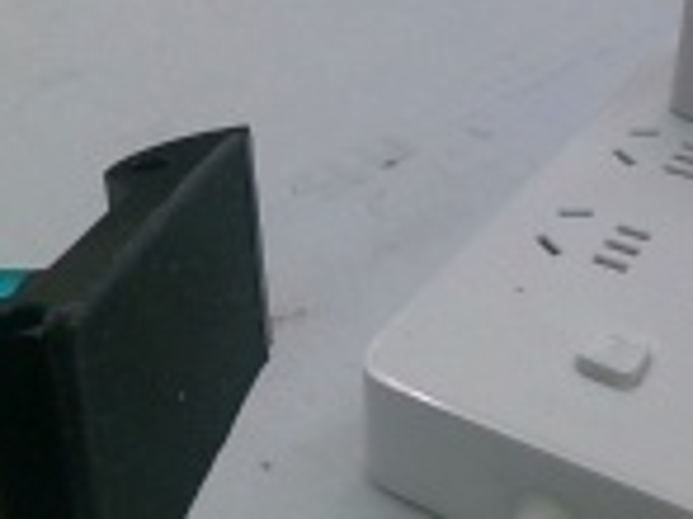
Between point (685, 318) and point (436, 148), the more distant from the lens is point (436, 148).
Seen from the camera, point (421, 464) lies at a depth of 7.7 inches.
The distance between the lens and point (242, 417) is 9.0 inches.
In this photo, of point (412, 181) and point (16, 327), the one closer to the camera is point (16, 327).
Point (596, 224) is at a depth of 8.8 inches.
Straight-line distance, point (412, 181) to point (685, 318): 4.6 inches.
